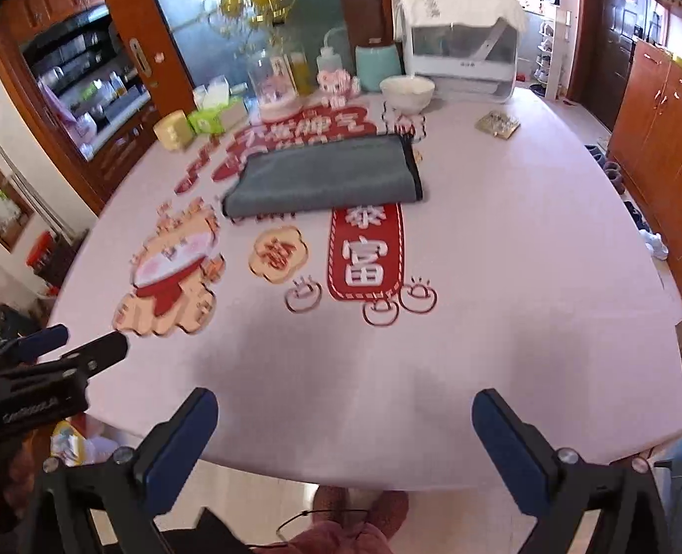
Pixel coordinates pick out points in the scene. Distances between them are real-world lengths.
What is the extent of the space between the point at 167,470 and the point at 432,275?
1.062 feet

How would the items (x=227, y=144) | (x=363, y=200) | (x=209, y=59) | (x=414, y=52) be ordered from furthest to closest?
1. (x=209, y=59)
2. (x=227, y=144)
3. (x=414, y=52)
4. (x=363, y=200)

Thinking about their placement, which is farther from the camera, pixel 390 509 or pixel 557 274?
pixel 390 509

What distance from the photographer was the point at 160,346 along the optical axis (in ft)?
1.15

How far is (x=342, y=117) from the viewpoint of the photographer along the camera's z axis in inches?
23.51

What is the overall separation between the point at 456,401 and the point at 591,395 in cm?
16.4

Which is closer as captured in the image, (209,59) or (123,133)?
(209,59)

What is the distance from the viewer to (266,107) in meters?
0.62

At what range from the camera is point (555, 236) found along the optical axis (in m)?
0.34

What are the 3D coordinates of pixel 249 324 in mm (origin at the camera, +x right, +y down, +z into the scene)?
(-109, 55, 346)

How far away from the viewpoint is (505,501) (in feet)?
2.26

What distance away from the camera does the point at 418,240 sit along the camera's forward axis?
0.37m

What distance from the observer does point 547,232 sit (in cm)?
35.0

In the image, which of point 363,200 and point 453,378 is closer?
point 453,378

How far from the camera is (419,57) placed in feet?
1.67

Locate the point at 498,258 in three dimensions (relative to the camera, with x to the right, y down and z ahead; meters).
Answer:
(0.195, -0.025, 0.339)

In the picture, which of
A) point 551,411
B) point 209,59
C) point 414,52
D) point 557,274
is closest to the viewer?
point 551,411

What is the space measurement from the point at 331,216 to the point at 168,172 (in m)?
0.48

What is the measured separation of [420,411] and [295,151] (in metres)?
0.47

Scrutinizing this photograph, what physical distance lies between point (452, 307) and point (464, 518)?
0.88 m

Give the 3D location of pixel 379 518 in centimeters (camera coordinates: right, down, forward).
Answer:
(11.1, 69.7, 66.8)

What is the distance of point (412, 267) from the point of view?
1.158 feet

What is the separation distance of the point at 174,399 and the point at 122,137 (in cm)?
173.7
